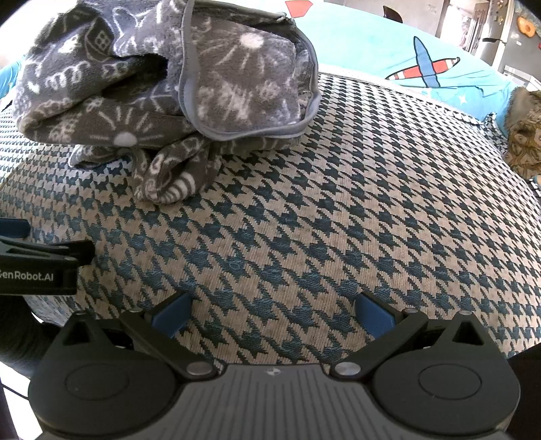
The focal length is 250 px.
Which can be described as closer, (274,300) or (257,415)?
(257,415)

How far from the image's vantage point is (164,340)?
68mm

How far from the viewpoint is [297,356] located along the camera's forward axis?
0.375 ft

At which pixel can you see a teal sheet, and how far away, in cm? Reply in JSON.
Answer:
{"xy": [440, 51], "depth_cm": 34.1}

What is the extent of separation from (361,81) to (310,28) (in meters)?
0.151

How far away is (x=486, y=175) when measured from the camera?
238mm

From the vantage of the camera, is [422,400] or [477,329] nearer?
[422,400]

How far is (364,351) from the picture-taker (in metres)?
0.063

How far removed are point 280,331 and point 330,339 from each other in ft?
0.086

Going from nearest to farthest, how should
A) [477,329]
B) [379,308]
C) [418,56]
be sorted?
1. [477,329]
2. [379,308]
3. [418,56]

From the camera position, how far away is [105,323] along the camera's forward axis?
0.073 m

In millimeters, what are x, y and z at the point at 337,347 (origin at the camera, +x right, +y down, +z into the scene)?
(33, 57, 116)

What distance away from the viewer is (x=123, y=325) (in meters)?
0.073

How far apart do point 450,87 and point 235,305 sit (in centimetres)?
59.8

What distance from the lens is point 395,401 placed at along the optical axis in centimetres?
4.1

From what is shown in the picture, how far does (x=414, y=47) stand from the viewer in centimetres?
35.3

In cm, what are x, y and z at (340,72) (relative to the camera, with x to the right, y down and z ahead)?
(13.1, -31.1, 40.1)

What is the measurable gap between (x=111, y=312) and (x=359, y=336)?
142 millimetres
